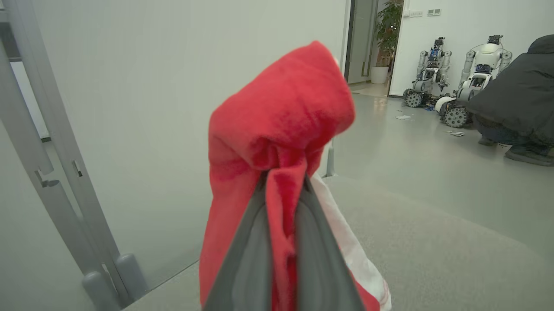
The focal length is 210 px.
pixel (373,110) z distance from camera (feet): 10.7
deeper of pixel (461,177) and pixel (462,286): pixel (461,177)
closer one (pixel (181,23), pixel (455,145)): pixel (181,23)
